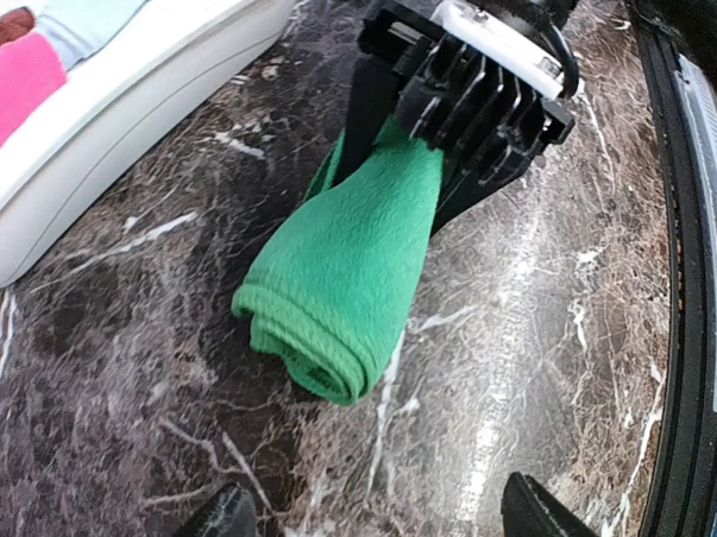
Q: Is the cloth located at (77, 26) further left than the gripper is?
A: Yes
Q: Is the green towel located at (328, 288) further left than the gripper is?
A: Yes
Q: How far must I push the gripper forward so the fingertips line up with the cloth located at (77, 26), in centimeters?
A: That'd be 20.9 cm.
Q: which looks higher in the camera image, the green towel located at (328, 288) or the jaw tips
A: The green towel located at (328, 288) is higher in the camera image.
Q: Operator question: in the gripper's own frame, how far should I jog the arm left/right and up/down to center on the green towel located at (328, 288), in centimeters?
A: Move the gripper 1.8 cm to the left and 2.5 cm up.
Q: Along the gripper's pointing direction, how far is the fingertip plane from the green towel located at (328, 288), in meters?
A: 0.075 m.
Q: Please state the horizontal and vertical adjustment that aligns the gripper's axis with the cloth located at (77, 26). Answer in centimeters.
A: The alignment correction needed for the cloth located at (77, 26) in the gripper's frame is 22.7 cm to the left and 18.3 cm up.
